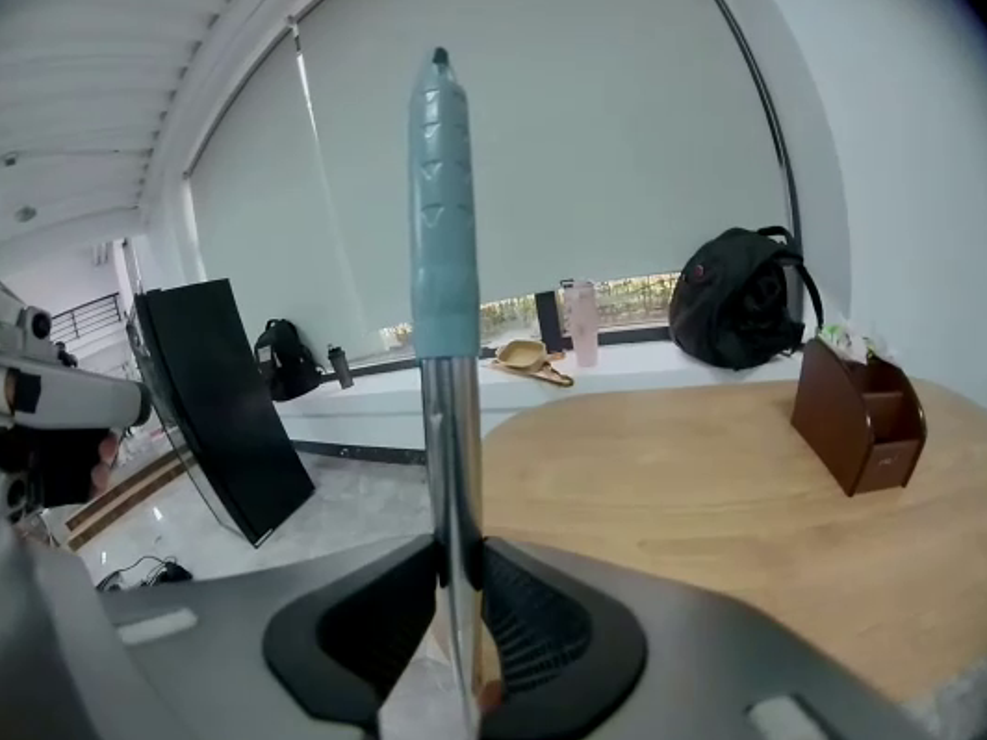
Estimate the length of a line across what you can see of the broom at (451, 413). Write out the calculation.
Real size ≈ 1.9 cm
Opposite edges: (423, 414), (478, 413)
Size in the image = sqrt((478 - 423)^2 + (414 - 413)^2) = 55 px
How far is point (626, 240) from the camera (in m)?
0.73
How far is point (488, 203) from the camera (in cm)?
83.9
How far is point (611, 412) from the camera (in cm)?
42.3
